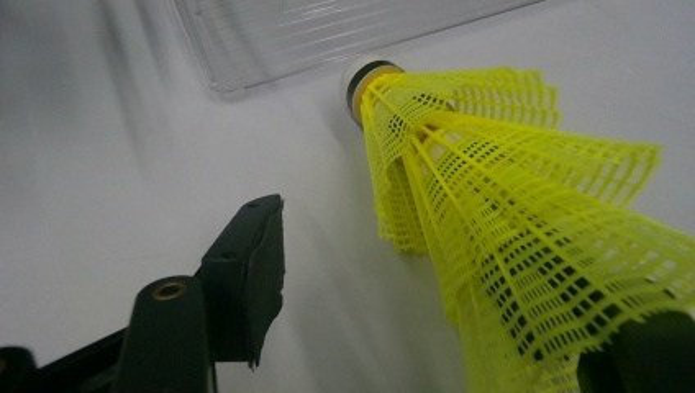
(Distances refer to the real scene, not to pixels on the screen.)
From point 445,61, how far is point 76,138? 17.4 cm
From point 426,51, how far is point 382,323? 14.0 cm
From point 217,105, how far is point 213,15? 7.2 cm
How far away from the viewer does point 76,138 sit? 15.1 cm
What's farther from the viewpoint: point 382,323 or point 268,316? Point 382,323
